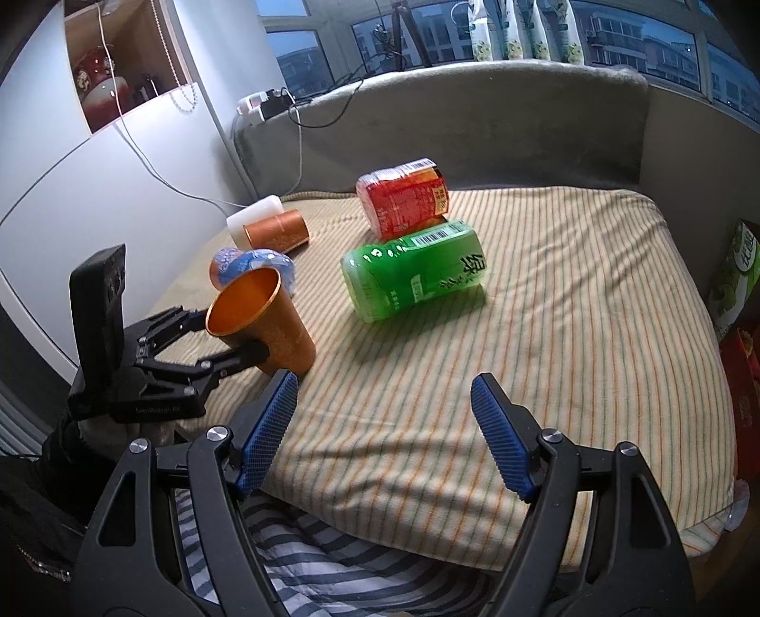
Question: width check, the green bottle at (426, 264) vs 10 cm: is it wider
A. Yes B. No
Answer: B.

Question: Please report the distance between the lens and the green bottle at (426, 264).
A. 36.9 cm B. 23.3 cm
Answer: B.

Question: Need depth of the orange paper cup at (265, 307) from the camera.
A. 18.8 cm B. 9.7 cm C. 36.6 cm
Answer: A.

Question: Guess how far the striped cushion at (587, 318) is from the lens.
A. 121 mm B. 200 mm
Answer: B.

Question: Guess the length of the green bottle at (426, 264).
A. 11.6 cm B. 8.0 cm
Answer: A.

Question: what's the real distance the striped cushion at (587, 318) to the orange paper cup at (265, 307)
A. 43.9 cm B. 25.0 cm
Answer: B.

